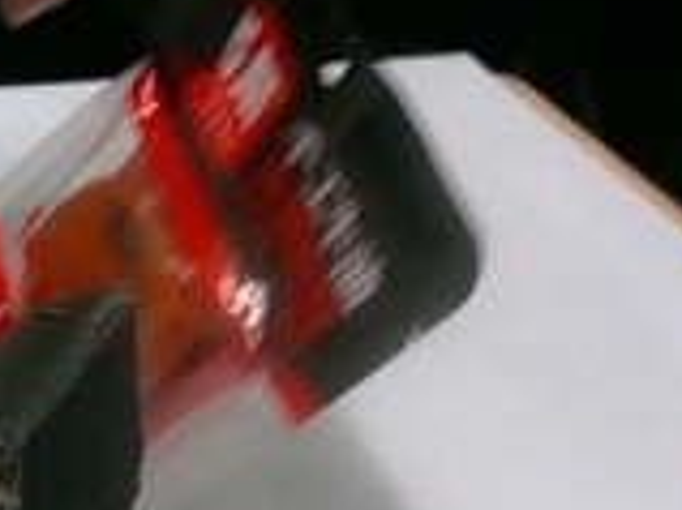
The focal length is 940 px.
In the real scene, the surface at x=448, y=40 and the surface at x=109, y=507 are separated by 1.48m, point to point.
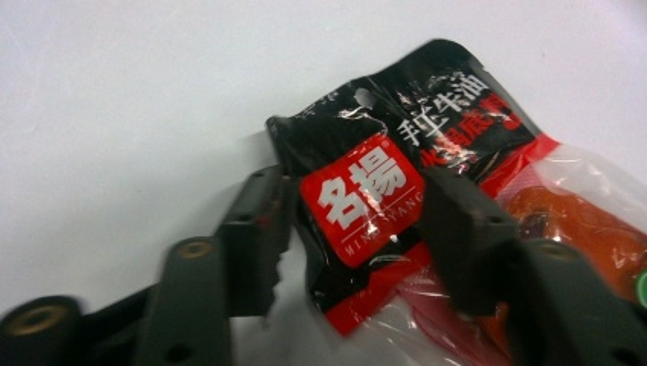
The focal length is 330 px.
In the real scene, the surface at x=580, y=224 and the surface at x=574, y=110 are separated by 0.09m, point to point.
